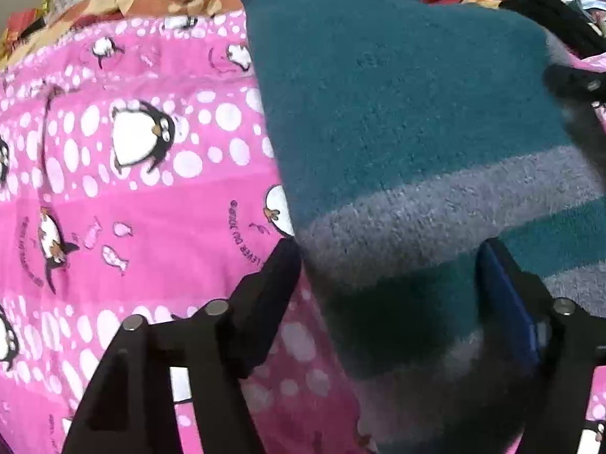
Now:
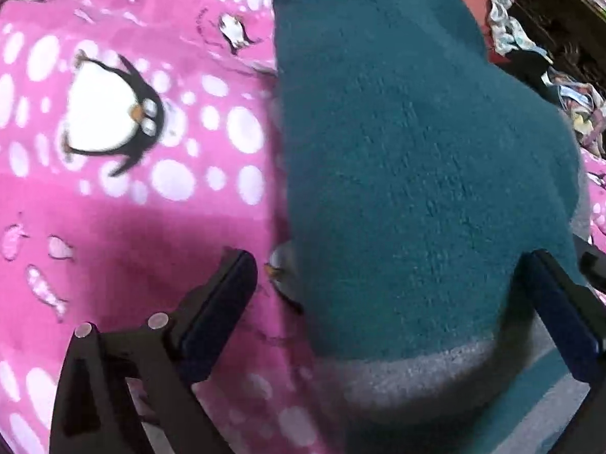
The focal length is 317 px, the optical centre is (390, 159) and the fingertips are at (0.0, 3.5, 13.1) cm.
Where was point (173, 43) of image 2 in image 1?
[179, 81]
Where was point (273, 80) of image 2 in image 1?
[253, 78]
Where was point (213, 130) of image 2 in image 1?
[207, 123]
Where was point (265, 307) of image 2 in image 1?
[267, 246]
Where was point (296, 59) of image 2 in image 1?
[256, 51]
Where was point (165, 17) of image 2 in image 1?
[182, 66]
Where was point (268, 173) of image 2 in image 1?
[250, 139]
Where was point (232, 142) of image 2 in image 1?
[221, 127]
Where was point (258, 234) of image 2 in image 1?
[252, 184]
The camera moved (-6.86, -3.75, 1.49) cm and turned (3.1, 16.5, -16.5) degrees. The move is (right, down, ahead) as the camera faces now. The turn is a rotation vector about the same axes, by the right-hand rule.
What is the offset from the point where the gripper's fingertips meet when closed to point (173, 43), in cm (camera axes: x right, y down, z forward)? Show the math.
In image 1: (179, 81)
Lens distortion: too large to triangulate
Estimated depth ~ 12.9 cm
Right of the camera ~ -11.4 cm
Down from the camera ~ -6.1 cm
Offset = (right, down, depth) - fingertips = (-11.4, -6.1, 12.9) - (0.0, 3.5, 13.1) = (-11.4, -9.6, -0.2) cm
If I closed now, would that point be between the fingertips? no
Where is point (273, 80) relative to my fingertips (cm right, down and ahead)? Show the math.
In image 1: (253, 78)
Lens distortion: significant, but it mostly cancels in the depth
Corrected for the turn = (253, 78) rotated by (-3.1, -16.5, 16.5) degrees = (164, 28)
Shift in x = 164 - 273 = -109 px
Pixels from centre = 164 - 390 = -226 px
Depth = (focal length * move right - pixels from centre * move ahead) / shift = (317 * (-6.86) - (-226) * 1.49) / (-109) = (-2174.62 - (-336.74)) / (-109) = -1837.88 / (-109) = 16.9 cm
Right of the camera ~ -6.6 cm
Down from the camera ~ -4.5 cm
Offset = (right, down, depth) - fingertips = (-6.6, -4.5, 16.9) - (0.0, 3.5, 13.1) = (-6.6, -8.0, 3.8) cm
If I closed now, would that point be between the fingertips? no
